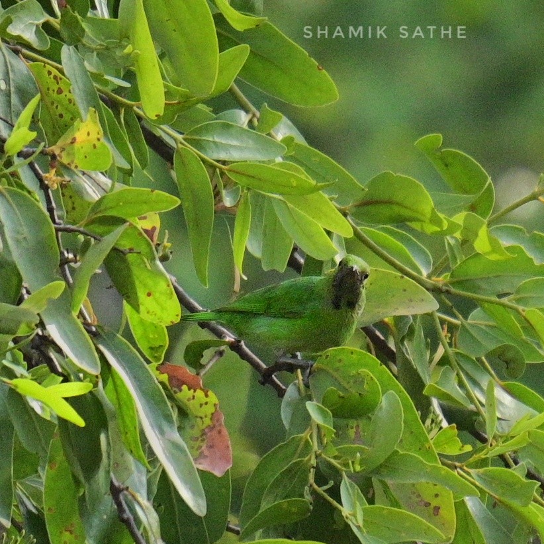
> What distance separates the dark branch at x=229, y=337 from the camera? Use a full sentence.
Along the camera's viewing axis, the dark branch at x=229, y=337 is 104.5 centimetres out.
